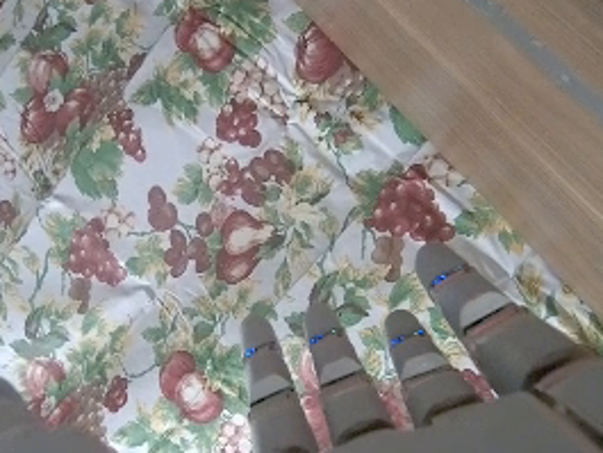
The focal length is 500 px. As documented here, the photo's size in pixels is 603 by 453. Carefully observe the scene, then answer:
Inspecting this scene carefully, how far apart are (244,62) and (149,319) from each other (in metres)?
0.317

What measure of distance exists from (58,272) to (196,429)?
282 millimetres

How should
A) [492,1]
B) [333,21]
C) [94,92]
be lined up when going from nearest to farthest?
[492,1] → [333,21] → [94,92]

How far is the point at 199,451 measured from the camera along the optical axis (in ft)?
1.842

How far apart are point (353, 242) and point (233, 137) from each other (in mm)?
201

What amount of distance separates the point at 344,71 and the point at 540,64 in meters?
0.327

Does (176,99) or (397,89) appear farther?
(176,99)

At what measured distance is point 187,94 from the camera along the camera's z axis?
0.659 m

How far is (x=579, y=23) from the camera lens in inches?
11.12

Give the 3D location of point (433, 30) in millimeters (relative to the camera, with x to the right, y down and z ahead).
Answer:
(91, -125, 409)

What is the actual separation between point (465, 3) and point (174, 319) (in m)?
0.426

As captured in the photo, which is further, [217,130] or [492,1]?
[217,130]

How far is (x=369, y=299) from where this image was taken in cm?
54.5

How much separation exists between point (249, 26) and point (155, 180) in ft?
0.677

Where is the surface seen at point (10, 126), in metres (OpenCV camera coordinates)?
(-0.425, -0.133, 0.715)

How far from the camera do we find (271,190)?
0.629 m

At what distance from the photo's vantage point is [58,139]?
2.295 ft

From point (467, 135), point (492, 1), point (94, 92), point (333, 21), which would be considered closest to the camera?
point (492, 1)

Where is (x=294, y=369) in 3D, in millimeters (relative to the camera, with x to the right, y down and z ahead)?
(-9, 145, 537)

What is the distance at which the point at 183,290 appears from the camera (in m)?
0.619

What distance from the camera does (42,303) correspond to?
0.642 m

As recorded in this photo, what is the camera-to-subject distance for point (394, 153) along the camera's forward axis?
0.597 m

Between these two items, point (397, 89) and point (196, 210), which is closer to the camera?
point (397, 89)
